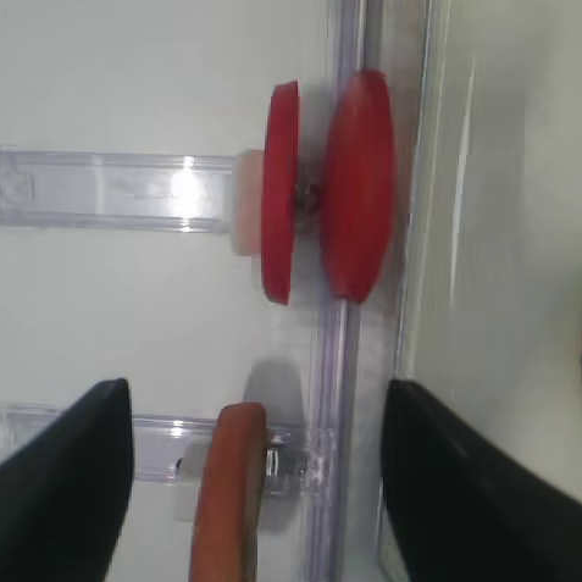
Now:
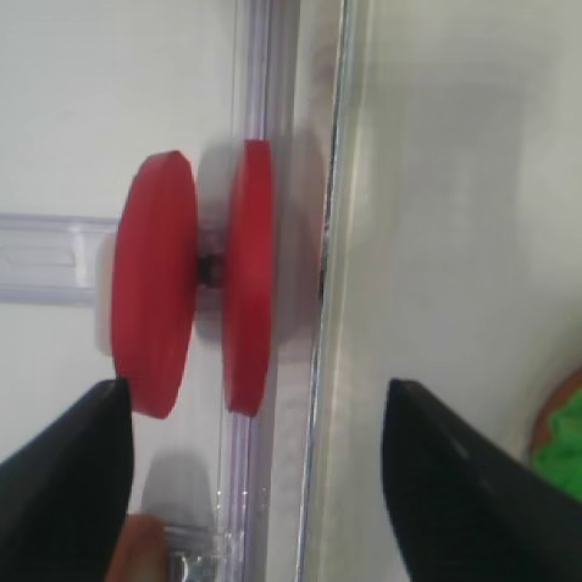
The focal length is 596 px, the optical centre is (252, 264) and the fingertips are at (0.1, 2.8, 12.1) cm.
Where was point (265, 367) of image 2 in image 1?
[380, 253]
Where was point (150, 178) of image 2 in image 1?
[287, 101]
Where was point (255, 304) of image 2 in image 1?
[375, 207]
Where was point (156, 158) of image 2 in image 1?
[287, 86]
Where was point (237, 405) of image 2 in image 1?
[350, 292]
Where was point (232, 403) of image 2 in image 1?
[346, 290]
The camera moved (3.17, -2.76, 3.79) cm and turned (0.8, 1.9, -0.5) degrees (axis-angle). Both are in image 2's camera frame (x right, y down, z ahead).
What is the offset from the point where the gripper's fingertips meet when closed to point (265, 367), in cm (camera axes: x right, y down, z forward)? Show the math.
Same point in image 1: (380, 253)
Lens distortion: small
Corrected for the turn = (380, 253) rotated by (-0.8, -1.9, 0.5) degrees = (359, 262)
Parallax in y = 262 - 367 = -105 px
Pixels from centre = 262 - 264 = -2 px
Depth = (focal length * move down - pixels from centre * move ahead) / parallax = (596 * (-2.76) - (-2) * 3.79) / (-105) = (-1644.96 - (-7.58)) / (-105) = -1637.38 / (-105) = 15.6 cm
Right of the camera = (x - centre x) * depth / focal length = (265 - 252) * 15.6 / 596 = 0.3 cm
Down from the camera = (y - centre y) * depth / focal length = (367 - 264) * 15.6 / 596 = 2.7 cm
Offset = (right, down, depth) - fingertips = (0.3, 2.7, 15.6) - (0.1, 2.8, 12.1) = (0.2, -0.1, 3.5) cm
Would closing now pinch that exact spot? no
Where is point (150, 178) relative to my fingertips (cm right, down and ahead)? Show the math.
Same point in image 1: (287, 101)
Lens distortion: small
Corrected for the turn = (287, 101) rotated by (-0.8, -1.9, 0.5) degrees = (268, 110)
Parallax in x = 268 - 150 = 118 px
Pixels from centre = 268 - 252 = 16 px
Depth = (focal length * move right - pixels from centre * move ahead) / parallax = (596 * 3.17 - 16 * 3.79) / 118 = (1889.32 - 60.64) / 118 = 1828.68 / 118 = 15.5 cm
Right of the camera = (x - centre x) * depth / focal length = (150 - 252) * 15.5 / 596 = -2.7 cm
Down from the camera = (y - centre y) * depth / focal length = (178 - 264) * 15.5 / 596 = -2.2 cm
Offset = (right, down, depth) - fingertips = (-2.7, -2.2, 15.5) - (0.1, 2.8, 12.1) = (-2.8, -5.0, 3.4) cm
Would closing now pinch that exact spot? no
